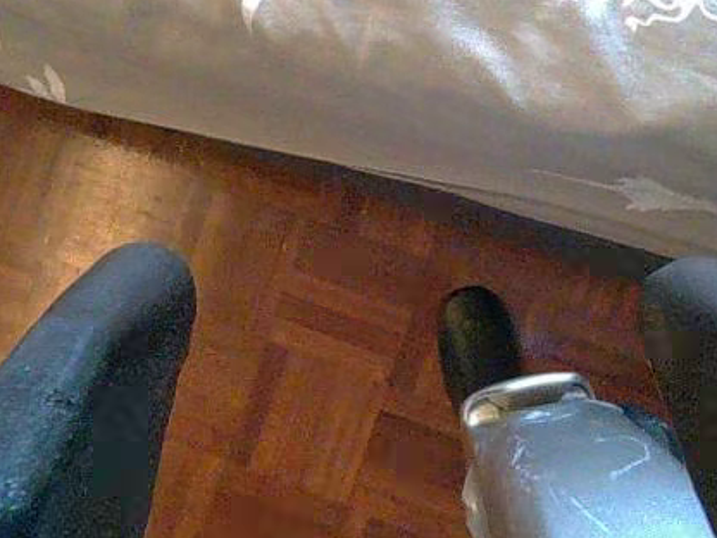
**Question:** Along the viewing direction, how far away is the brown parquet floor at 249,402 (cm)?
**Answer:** 70.9 cm

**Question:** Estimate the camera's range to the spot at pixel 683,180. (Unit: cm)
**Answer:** 30.4 cm

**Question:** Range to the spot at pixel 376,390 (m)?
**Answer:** 0.697 m

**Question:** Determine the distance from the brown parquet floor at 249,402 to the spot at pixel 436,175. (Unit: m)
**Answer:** 0.404 m

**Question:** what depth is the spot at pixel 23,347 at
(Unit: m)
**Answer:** 0.071 m

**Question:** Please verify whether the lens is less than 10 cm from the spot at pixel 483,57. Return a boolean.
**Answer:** False

